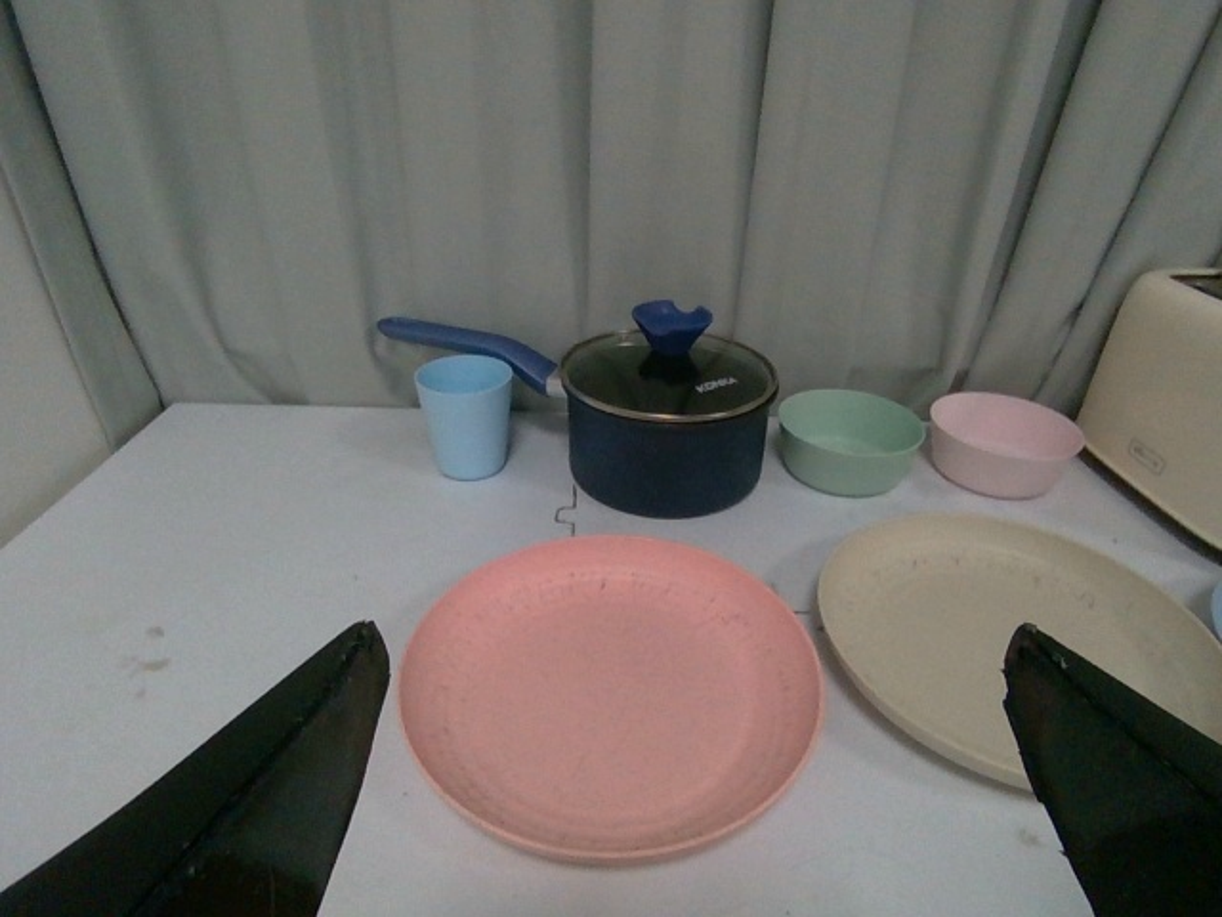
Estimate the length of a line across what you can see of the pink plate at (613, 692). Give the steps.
Physical size ≈ 21.8 cm
Edges: (400, 699), (821, 699)
Size in pixels = 821 - 400 = 421 px
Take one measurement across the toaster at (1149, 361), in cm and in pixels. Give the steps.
Physical size ≈ 18.5 cm
Edges: (1149, 274), (1149, 503)
Size in pixels = 503 - 274 = 229 px
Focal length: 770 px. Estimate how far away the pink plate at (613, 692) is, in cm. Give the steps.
Distance from the camera = focal length · physical size / size in pixels = 770 · 21.8 / 421 = 39.9 cm
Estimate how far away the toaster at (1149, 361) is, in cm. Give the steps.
Distance from the camera = focal length · physical size / size in pixels = 770 · 18.5 / 229 = 62.2 cm
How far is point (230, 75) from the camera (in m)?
0.550
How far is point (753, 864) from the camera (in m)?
0.346
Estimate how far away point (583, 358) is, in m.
0.606
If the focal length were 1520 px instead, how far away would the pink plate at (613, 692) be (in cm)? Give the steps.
Distance from the camera = focal length · physical size / size in pixels = 1520 · 21.8 / 421 = 78.7 cm
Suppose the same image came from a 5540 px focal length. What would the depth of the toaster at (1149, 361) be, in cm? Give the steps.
Distance from the camera = focal length · physical size / size in pixels = 5540 · 18.5 / 229 = 447.6 cm
